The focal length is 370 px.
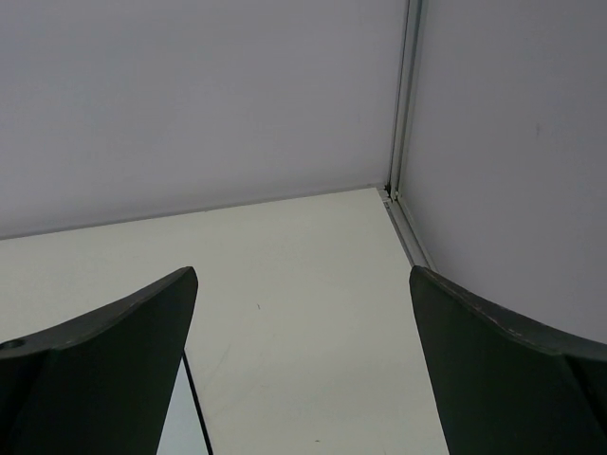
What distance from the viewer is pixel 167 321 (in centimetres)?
11.9

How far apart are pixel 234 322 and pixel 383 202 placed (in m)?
0.428

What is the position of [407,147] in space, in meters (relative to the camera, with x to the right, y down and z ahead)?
(0.218, -0.181, 0.784)

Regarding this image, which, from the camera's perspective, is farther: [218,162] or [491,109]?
[218,162]

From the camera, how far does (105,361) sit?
84 millimetres

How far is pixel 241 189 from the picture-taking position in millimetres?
848

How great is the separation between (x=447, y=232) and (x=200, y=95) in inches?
20.46

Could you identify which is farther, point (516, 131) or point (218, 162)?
point (218, 162)

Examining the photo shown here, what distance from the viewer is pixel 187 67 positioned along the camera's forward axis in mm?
659

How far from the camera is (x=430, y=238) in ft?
2.385

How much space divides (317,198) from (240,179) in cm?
18.1

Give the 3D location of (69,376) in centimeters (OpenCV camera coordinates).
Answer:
(-4.6, 2.8, 7.1)

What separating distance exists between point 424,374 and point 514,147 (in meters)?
0.341

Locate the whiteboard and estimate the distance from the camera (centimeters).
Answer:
(185, 437), 50.9 centimeters

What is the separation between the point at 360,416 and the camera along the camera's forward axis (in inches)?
20.20

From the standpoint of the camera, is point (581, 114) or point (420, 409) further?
point (420, 409)

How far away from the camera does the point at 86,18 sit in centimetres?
59.1

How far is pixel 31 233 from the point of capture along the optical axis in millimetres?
861
